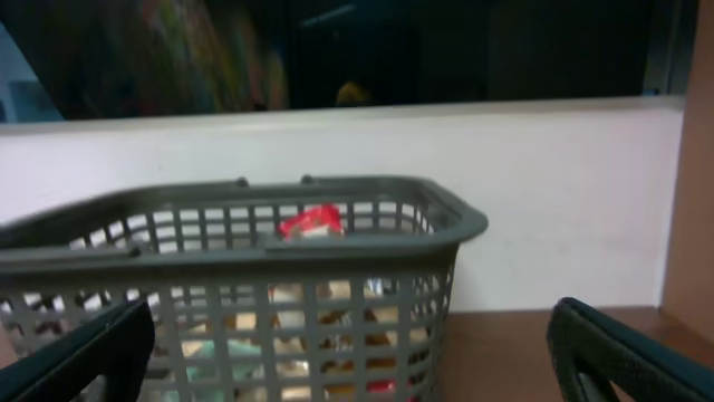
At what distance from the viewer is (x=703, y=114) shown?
56.9 cm

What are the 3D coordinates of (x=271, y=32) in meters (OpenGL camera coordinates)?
(-0.143, 0.291, -0.629)

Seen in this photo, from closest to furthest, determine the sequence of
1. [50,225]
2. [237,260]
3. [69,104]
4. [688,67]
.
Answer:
[237,260], [50,225], [688,67], [69,104]

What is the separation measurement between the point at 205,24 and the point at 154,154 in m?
0.244

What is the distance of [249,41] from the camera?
63.2 cm

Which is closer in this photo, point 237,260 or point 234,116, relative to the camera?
point 237,260

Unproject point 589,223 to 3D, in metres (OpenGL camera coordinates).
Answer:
(0.420, -0.043, -0.639)

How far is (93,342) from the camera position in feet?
0.234

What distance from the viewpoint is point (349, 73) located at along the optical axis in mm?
645

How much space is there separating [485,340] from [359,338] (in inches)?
15.62

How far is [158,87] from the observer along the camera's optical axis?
25.60 inches

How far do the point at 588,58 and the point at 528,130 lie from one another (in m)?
0.170

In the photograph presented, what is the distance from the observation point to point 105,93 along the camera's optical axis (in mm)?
652

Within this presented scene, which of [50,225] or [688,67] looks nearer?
[50,225]

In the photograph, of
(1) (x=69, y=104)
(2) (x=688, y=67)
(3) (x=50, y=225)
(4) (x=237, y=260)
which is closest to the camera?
(4) (x=237, y=260)

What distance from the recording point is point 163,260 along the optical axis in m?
0.247

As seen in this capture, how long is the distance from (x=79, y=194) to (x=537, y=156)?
31.88 inches

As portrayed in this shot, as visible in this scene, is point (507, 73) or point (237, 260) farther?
point (507, 73)

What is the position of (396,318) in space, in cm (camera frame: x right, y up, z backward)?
(3.4, -9.4, -28.6)

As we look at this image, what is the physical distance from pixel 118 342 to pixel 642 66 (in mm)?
812

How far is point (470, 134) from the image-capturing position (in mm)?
608

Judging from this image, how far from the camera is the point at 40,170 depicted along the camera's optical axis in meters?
0.638

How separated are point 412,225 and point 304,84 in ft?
1.099
